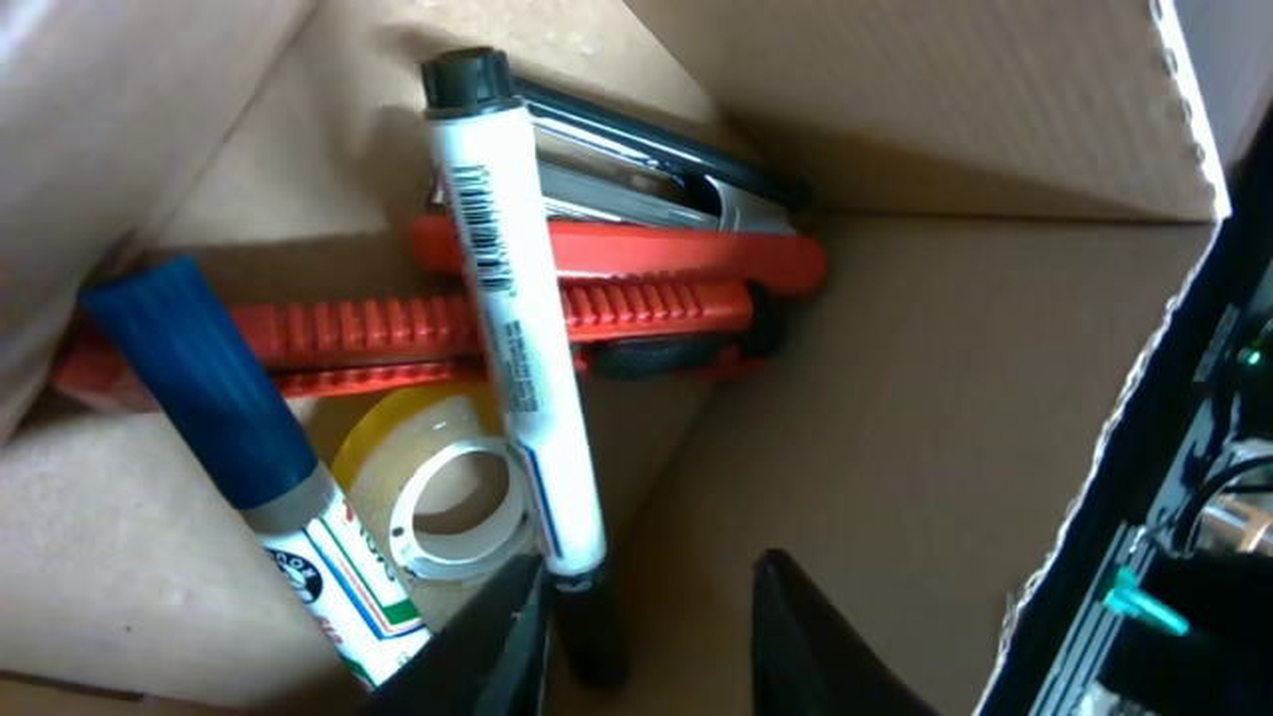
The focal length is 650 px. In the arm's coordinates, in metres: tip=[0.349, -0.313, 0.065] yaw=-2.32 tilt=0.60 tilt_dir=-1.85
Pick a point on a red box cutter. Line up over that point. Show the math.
Red box cutter: pixel (669, 289)
Where the gripper would land: (566, 524)
Offset right in the picture ≈ 0.036 m
Offset up in the picture ≈ 0.039 m
Picture right, in the arm's axes = (cos(yaw), sin(yaw)) = (cos(-2.32), sin(-2.32)) = (-0.681, -0.732)
Picture up, in the arm's axes = (-sin(yaw), cos(yaw)) = (0.732, -0.681)
Move = offset right × picture right + offset up × picture up = 0.036 × (-0.681, -0.732) + 0.039 × (0.732, -0.681) = (0.004, -0.053) m
Target = tip + move = (0.349, -0.313) + (0.004, -0.053) = (0.353, -0.366) m
Length of the move = √(0.004² + (-0.053)²) = 0.053 m
Lined up before moving (within 0.02 m)? 0.053 ≥ 0.02, so no
